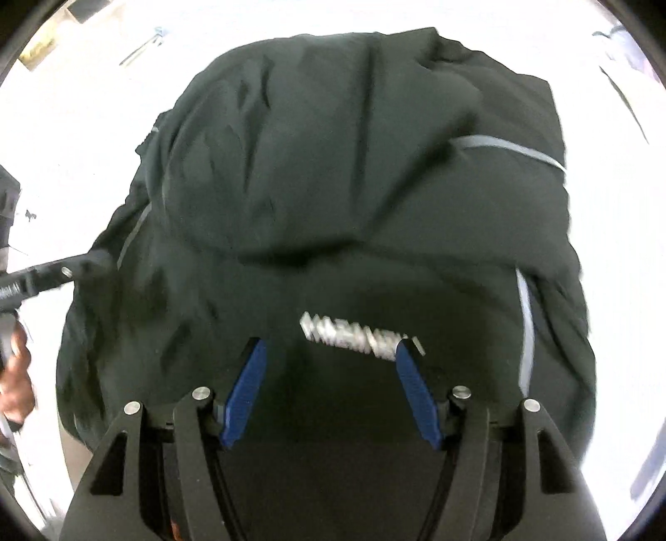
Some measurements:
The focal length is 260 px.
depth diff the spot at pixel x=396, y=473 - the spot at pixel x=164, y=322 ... -0.06 meters
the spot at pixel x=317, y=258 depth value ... 0.16 meters
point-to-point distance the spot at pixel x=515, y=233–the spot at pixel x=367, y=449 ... 0.16 meters
